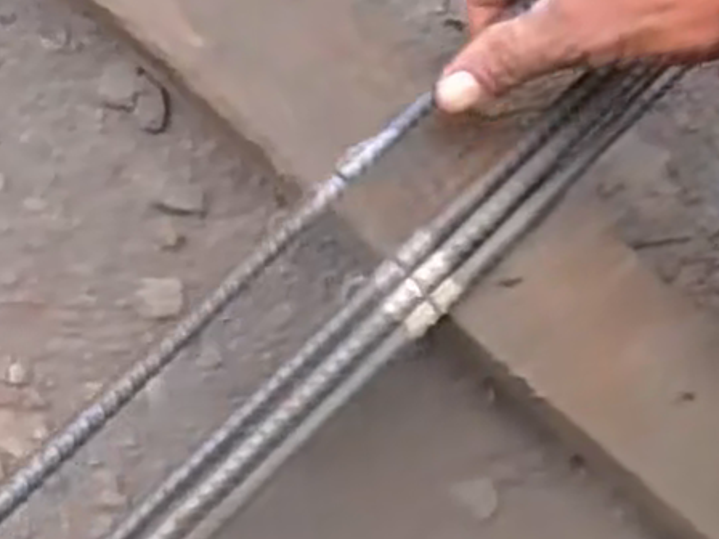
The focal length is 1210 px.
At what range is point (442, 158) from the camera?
506 millimetres

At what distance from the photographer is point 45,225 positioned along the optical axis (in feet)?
1.75

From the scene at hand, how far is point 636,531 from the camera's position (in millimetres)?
551

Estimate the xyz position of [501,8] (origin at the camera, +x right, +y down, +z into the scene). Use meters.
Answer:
(0.056, -0.103, 0.482)

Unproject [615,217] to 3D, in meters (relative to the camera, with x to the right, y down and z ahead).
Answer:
(0.120, -0.026, 0.592)

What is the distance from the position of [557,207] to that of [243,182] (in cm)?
14.2

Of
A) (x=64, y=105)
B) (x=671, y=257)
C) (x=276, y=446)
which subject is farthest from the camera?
(x=671, y=257)

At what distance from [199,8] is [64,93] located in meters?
0.09

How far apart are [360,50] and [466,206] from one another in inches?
3.05

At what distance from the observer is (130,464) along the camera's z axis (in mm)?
527

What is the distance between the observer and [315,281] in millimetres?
547

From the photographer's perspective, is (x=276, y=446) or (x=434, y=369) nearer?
(x=276, y=446)

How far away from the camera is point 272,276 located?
543 millimetres

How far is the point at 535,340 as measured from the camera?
510 mm

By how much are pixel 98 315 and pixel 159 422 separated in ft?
0.18

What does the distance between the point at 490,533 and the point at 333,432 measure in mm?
81

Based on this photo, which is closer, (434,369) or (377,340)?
(377,340)

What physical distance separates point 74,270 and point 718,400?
28.0 cm

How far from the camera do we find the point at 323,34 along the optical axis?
497mm

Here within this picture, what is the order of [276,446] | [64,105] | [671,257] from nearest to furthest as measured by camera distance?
[276,446]
[64,105]
[671,257]

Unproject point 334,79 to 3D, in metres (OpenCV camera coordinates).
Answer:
(-0.010, -0.078, 0.498)

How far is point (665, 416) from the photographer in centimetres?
52.4

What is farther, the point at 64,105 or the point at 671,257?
the point at 671,257
